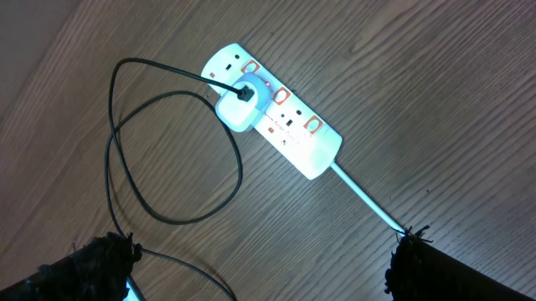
claw tip to the plug @ <240, 109> distance (cm): 24.0
